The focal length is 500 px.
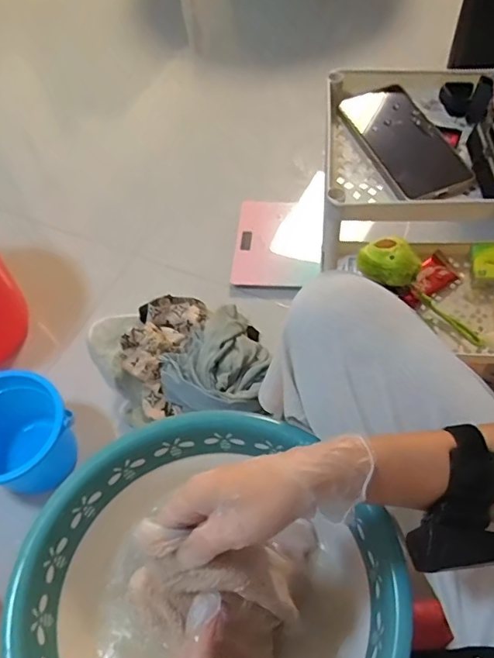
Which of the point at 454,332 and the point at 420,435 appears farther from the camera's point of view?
the point at 454,332

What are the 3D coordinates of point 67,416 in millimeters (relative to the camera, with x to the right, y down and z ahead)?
(-324, 166, 912)

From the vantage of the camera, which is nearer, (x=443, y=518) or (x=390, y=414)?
(x=443, y=518)

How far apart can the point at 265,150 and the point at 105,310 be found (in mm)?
619

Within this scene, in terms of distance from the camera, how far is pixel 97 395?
1.307m

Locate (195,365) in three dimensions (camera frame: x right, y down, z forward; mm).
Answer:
(-89, 72, 892)

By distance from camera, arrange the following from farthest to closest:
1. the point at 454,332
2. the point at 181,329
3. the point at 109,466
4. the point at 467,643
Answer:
the point at 181,329 > the point at 454,332 > the point at 109,466 > the point at 467,643

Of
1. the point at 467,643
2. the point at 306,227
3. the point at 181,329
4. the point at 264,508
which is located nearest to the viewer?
the point at 264,508

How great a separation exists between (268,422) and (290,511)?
0.755ft

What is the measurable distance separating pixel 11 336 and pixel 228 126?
880 millimetres

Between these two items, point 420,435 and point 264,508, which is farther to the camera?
point 420,435

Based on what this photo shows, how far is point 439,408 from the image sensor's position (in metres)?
0.425

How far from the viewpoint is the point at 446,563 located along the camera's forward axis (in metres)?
0.313

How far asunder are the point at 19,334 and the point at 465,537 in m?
1.080

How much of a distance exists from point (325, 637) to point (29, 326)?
1.014m

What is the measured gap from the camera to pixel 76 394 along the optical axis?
4.232 feet

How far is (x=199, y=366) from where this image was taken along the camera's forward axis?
2.912ft

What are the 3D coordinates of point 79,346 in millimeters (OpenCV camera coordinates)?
(-420, 56, 1300)

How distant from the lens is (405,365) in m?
0.438

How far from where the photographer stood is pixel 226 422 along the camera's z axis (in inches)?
21.14

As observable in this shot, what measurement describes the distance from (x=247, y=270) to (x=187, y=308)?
0.222 meters

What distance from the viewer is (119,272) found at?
1.265 metres

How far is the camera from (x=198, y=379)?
873 mm
